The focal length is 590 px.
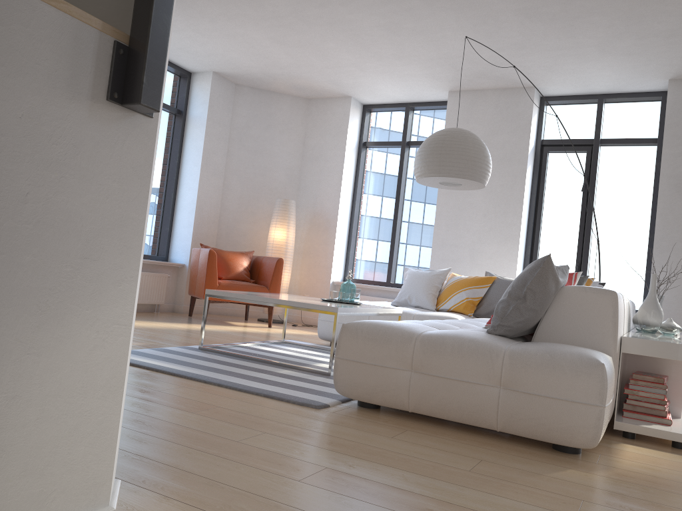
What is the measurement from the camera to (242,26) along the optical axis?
5.84 metres

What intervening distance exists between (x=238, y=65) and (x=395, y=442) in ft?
18.6

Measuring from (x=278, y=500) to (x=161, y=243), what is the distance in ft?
20.1

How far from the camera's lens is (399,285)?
7.47 m

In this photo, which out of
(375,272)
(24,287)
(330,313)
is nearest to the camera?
(24,287)

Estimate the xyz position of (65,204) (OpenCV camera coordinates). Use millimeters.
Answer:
(-503, -93, 1079)

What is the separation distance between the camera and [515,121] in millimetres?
6628

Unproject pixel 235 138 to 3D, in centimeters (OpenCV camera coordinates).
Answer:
(-137, -153, 766)

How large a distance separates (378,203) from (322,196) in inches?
30.0

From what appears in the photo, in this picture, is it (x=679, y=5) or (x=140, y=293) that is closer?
(x=679, y=5)

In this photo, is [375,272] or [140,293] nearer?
[140,293]

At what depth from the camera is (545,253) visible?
22.3 feet

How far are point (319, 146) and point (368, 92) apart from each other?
0.97 m

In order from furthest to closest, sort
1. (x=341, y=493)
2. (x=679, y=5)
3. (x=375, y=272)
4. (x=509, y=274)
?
(x=375, y=272) → (x=509, y=274) → (x=679, y=5) → (x=341, y=493)

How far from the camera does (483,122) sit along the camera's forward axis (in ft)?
22.3

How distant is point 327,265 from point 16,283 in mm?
6594

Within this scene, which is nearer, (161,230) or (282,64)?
(282,64)

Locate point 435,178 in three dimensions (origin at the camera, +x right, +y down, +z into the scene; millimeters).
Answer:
(717, -581, 4464)

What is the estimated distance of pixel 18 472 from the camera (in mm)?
1040

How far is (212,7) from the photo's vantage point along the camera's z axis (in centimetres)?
548

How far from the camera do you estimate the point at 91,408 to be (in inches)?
45.9

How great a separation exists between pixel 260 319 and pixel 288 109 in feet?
9.24

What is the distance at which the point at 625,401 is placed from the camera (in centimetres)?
316
